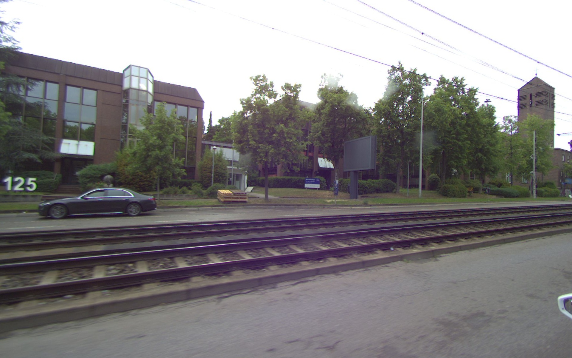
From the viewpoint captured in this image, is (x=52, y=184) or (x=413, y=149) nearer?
(x=52, y=184)

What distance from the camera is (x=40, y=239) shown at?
6408 mm

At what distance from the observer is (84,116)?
27343 millimetres

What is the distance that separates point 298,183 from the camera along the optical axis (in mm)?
35863

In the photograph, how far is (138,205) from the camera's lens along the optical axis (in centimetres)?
1590

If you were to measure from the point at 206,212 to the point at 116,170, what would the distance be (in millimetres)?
11647

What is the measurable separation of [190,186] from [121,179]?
7490 millimetres

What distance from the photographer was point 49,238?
21.1 ft

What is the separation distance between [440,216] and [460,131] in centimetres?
2835

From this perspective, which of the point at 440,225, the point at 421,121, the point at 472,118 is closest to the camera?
the point at 440,225

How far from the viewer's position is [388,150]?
3607 cm

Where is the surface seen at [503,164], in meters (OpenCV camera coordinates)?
(34.90, -2.57, 47.66)

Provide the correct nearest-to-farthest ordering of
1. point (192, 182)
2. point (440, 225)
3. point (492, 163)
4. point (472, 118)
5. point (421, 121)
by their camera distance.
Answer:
point (440, 225) → point (192, 182) → point (421, 121) → point (472, 118) → point (492, 163)

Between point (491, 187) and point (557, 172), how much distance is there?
2779cm

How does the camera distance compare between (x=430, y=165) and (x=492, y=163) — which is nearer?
(x=430, y=165)

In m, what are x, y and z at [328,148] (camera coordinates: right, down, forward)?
(4.24, -3.30, 30.78)

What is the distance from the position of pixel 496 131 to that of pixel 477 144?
16.1m

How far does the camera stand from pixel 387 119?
33.7 m

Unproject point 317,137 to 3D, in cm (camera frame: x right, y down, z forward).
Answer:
(285, -404, 2830)

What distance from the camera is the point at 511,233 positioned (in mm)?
8028

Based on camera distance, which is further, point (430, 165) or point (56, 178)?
point (430, 165)

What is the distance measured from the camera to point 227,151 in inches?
1575

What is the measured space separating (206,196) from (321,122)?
13020 mm
